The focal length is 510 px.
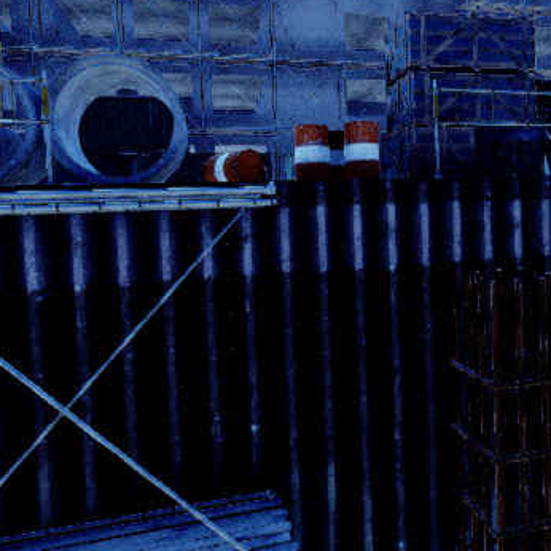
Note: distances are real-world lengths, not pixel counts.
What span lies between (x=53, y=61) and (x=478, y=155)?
27007 millimetres

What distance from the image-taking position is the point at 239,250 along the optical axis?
6807mm

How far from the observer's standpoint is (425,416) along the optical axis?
7339 millimetres

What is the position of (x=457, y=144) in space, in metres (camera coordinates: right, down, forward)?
(2.97, -2.13, 7.76)

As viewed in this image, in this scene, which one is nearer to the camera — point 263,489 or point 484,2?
point 263,489

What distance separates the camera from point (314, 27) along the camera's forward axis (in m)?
29.5

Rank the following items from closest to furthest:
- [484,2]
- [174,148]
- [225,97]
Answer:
[174,148]
[484,2]
[225,97]

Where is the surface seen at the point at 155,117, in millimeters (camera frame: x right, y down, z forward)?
(-5398, -7439, 24242)

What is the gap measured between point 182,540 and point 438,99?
23.1 feet

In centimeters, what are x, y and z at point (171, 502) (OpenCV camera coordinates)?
(-125, 286, 708)

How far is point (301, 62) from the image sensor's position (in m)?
28.8

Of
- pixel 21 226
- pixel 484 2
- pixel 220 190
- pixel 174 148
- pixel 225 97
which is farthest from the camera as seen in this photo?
pixel 225 97

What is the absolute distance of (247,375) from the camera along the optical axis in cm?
698

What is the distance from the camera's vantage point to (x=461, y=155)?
7756 millimetres

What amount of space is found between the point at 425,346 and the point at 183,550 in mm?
3867

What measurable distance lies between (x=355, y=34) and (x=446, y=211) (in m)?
32.0

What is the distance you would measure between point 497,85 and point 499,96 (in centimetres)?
21

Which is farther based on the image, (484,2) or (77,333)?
(484,2)

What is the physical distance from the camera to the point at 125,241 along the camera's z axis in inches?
260

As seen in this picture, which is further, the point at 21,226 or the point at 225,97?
the point at 225,97

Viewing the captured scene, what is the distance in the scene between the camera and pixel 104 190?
4951mm

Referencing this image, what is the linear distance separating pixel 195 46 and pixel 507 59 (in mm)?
24650

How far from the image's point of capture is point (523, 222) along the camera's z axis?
7281 mm
